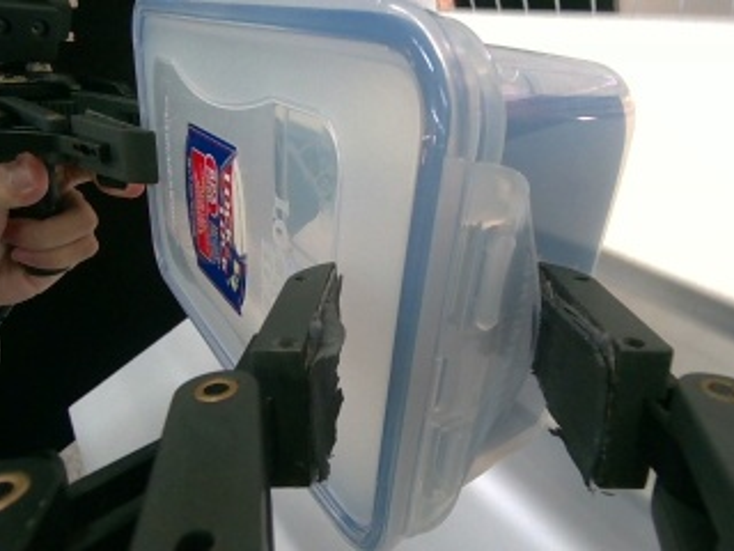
> What's the distance to point (622, 347) from the camera position?
70 mm
> quick check: point (246, 40) or point (723, 148) closer to cam?
point (246, 40)
> Compared with point (113, 444), is point (283, 267) closer to the camera? True or false?
true
> Please tell me the depth of point (10, 40) as seen from the camera.
249 mm
> Straight-line distance, point (622, 347) to point (225, 67)?
151 mm
> Camera-to-point (225, 67) range?
167 mm
